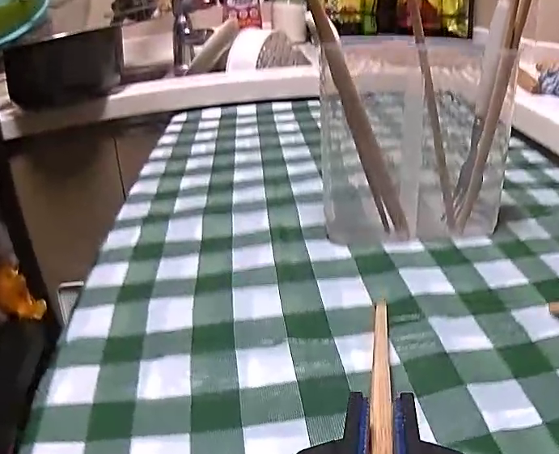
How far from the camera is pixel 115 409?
24.7 centimetres

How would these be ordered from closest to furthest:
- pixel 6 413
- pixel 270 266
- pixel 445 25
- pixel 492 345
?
pixel 492 345
pixel 270 266
pixel 6 413
pixel 445 25

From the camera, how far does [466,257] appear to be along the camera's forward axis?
0.355 metres

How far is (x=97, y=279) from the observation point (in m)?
0.370

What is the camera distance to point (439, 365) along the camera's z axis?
9.98 inches

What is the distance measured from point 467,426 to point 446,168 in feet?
0.689

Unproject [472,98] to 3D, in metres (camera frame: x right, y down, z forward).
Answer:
(0.137, -0.097, 0.336)

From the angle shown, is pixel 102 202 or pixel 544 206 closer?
pixel 544 206

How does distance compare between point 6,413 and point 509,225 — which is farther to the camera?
point 6,413

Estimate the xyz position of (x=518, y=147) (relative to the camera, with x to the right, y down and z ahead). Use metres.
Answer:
(0.304, -0.109, 0.587)

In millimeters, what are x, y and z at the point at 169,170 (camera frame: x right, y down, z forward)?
(-131, -68, 580)

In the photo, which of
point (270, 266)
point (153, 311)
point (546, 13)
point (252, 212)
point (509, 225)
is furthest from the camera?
point (546, 13)

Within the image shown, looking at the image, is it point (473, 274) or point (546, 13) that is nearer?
point (473, 274)

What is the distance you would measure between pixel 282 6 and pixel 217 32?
12.26 inches

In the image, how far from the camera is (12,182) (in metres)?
0.833

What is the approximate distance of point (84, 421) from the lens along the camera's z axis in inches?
9.42

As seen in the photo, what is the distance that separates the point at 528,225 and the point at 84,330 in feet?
1.194

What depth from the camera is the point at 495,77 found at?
1.075 ft

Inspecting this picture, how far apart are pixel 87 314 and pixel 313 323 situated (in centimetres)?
15.9

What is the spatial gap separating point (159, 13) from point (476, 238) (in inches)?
41.87

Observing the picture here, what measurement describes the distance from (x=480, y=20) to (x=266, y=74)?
2.112 feet

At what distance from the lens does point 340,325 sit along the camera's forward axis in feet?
0.970

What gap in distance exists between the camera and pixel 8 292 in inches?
33.82
